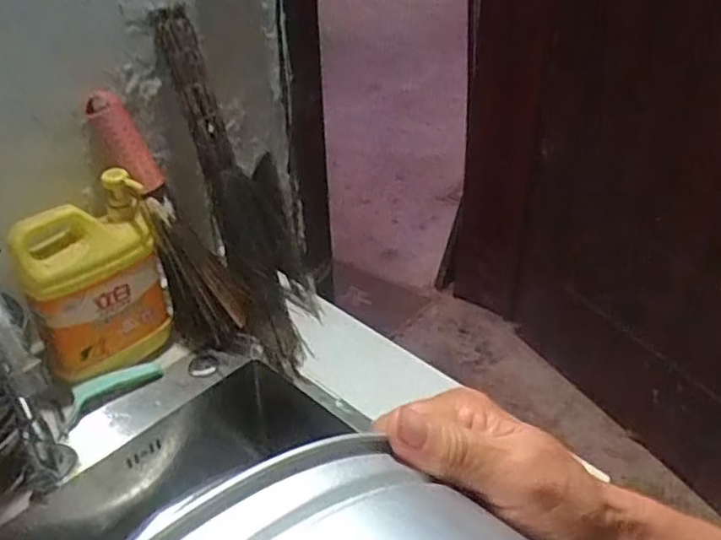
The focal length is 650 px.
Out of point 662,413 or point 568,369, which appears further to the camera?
point 568,369

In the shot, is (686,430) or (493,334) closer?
(686,430)

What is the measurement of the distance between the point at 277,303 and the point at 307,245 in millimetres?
223

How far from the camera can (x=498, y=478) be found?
251 mm

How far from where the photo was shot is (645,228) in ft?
4.000

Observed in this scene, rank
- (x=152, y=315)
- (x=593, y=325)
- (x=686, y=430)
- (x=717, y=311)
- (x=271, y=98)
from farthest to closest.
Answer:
(x=593, y=325), (x=686, y=430), (x=717, y=311), (x=271, y=98), (x=152, y=315)

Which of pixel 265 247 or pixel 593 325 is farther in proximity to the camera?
pixel 593 325

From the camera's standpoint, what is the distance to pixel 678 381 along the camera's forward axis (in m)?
1.453

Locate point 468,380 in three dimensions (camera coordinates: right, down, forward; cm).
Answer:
(33.0, 33.5, 198.1)

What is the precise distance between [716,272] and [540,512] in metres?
1.109

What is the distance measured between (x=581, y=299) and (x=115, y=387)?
1310 millimetres

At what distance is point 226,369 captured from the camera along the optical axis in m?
0.809

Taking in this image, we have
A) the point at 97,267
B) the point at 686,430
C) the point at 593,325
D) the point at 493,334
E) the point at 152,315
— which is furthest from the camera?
the point at 493,334

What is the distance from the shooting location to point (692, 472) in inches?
58.84

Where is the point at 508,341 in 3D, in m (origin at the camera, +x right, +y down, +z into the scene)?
(0.463, 0.223, 2.035)

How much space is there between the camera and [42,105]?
687 mm

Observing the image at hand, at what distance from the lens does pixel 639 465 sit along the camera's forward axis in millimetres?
1622

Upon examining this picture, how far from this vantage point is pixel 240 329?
0.823m

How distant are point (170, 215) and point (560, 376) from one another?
4.700 ft

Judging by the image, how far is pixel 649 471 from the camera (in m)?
1.601

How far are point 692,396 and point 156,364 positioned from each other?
46.59 inches

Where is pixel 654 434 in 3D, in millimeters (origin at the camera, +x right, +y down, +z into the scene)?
(710, 398, 1573)

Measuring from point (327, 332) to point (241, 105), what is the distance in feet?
1.066
